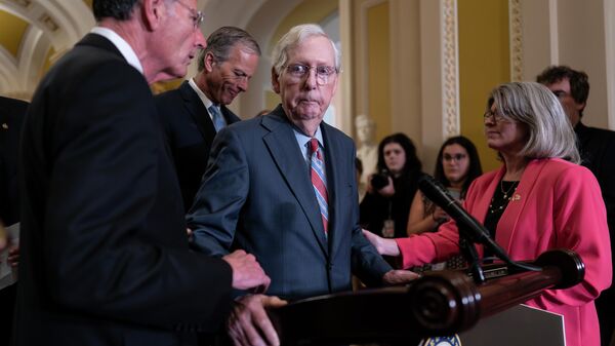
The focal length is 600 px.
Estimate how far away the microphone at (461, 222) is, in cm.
127.8
